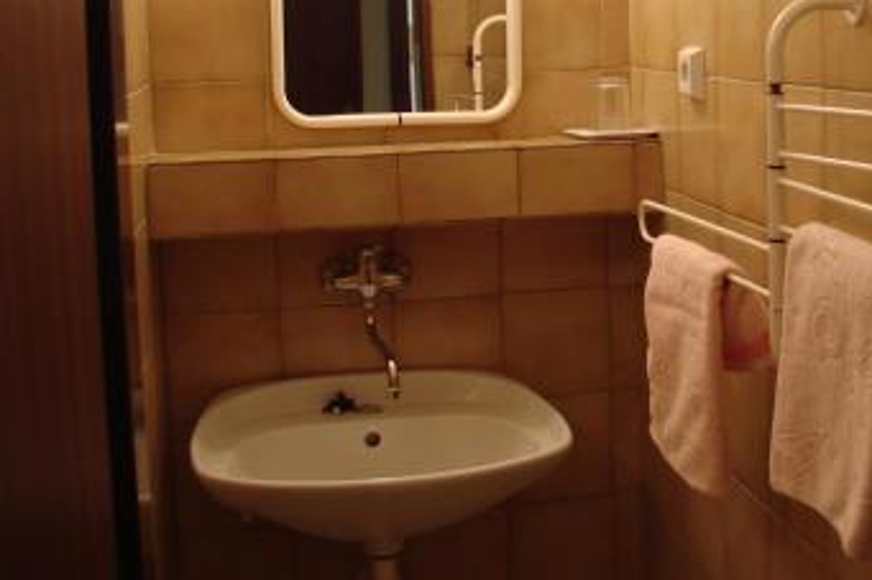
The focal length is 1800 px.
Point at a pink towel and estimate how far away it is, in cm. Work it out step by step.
Pixel: (855, 379)
Edges: (847, 555), (863, 241)
Apparent size = √((863 - 847)² + (555 - 241)²) = 314 px
Physical size ≈ 36.4 cm
Distance from the camera = focal length · physical size / apparent size = 1800 · 36.4 / 314 = 208.7 cm
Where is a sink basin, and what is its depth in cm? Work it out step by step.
Pixel: (377, 450)
Edges: (193, 463), (571, 440)
Apparent size = √((571 - 193)² + (463 - 440)²) = 379 px
Physical size ≈ 60.1 cm
Distance from the camera = focal length · physical size / apparent size = 1800 · 60.1 / 379 = 285.4 cm
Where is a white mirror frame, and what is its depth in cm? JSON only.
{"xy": [418, 113], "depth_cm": 299.1}
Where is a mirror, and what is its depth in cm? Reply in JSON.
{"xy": [395, 3], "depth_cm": 297.1}
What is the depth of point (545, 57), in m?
3.056
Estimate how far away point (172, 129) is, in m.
2.924
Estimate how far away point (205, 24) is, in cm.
292.9
